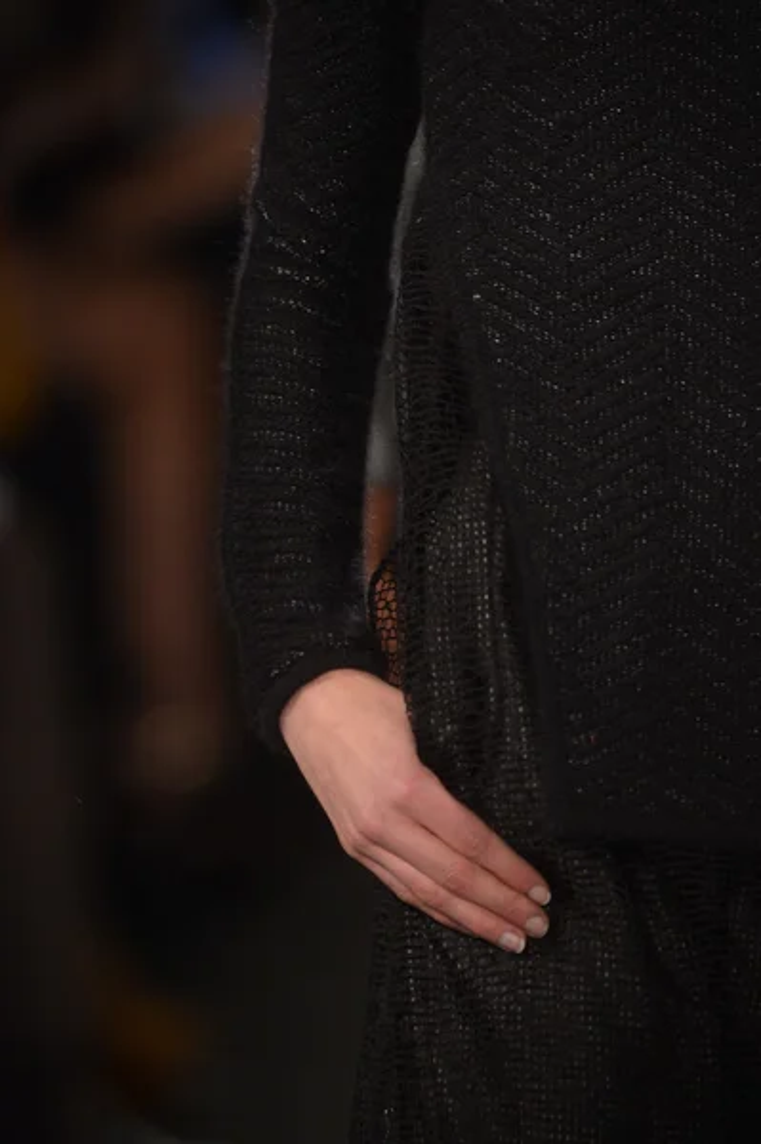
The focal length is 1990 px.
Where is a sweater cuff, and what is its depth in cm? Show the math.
Position in the image: (309, 675)
Opposite edges: (258, 723), (370, 647)
Span in the image = sqrt((370 - 258)**2 + (723 - 647)**2) = 135 px
Actual span ~ 7.0 cm
Distance = focal length * actual span / span in the image = 1990 * 7.0 / 135 = 103.2 cm
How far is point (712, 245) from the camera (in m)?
0.97
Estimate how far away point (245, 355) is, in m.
1.06
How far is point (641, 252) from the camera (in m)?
0.97
